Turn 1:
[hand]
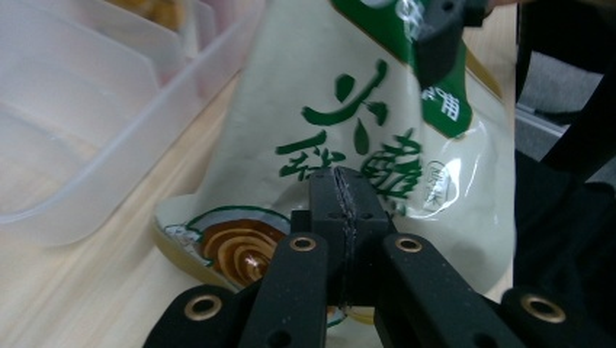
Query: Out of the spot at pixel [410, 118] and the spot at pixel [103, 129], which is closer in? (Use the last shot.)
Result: the spot at pixel [410, 118]
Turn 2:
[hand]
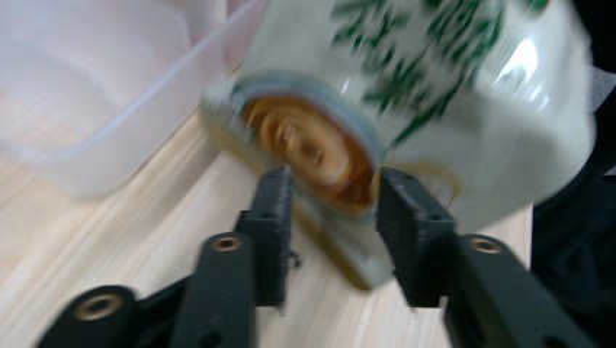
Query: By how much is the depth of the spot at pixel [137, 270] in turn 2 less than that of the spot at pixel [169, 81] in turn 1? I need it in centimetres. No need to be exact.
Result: 3 cm
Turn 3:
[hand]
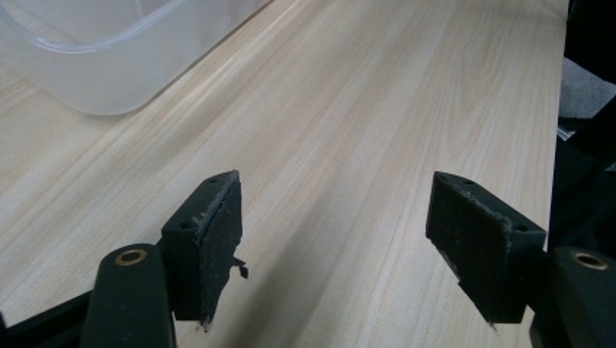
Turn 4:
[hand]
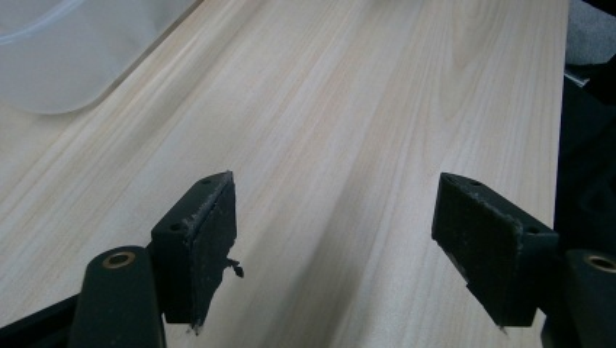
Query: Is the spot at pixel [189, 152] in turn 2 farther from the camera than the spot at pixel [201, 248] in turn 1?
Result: yes
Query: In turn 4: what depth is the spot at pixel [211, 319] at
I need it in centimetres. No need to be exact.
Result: roughly 12 cm
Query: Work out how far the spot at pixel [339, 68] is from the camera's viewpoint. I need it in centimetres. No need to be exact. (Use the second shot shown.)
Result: roughly 12 cm
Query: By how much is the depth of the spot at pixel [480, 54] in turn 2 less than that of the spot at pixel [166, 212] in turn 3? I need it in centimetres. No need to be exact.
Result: 4 cm
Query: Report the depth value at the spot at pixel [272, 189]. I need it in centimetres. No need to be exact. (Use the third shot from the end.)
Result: roughly 9 cm
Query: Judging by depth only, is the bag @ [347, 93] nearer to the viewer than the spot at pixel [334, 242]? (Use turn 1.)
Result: no
